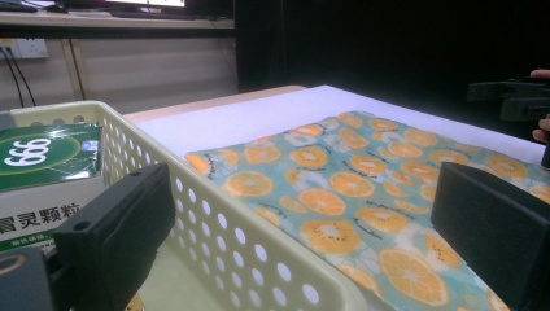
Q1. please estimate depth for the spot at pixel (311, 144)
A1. 0.397 m from the camera.

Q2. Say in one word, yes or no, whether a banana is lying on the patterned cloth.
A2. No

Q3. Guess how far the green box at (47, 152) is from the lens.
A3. It's about 0.176 m away.

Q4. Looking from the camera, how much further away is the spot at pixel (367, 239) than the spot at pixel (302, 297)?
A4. Something like 0.131 m.

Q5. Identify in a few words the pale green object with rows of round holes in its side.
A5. A plastic basket

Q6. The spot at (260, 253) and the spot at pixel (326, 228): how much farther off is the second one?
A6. 0.120 m.

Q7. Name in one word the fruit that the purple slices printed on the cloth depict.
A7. Oranges; they're orange, not purple

